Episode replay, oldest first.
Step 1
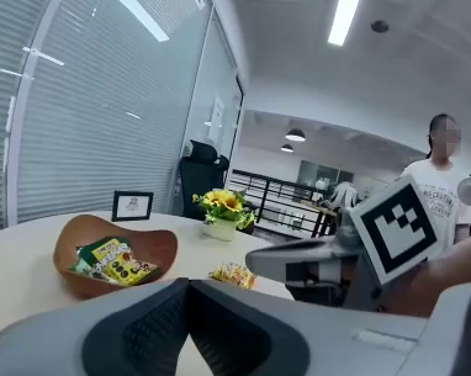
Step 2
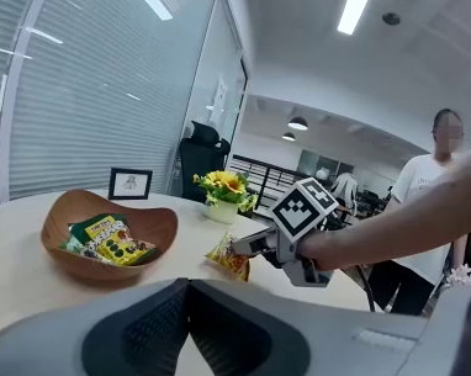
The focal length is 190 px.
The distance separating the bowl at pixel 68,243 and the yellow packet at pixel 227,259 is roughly 1.0ft.
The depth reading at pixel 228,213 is 2.1ft.
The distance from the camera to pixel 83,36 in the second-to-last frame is 1.3ft.
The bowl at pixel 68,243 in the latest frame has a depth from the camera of 0.7ft.
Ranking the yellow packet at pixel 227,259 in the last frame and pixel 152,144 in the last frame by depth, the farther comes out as pixel 152,144 in the last frame.
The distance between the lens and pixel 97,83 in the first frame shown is 1.8ft.
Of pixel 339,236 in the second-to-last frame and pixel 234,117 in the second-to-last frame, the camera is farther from pixel 234,117 in the second-to-last frame.
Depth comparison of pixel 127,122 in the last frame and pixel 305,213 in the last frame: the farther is pixel 127,122 in the last frame.
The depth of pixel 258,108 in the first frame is 10.9ft.
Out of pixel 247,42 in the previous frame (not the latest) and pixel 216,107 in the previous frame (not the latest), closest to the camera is pixel 216,107 in the previous frame (not the latest).
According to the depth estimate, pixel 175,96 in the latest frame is 3.6ft from the camera.
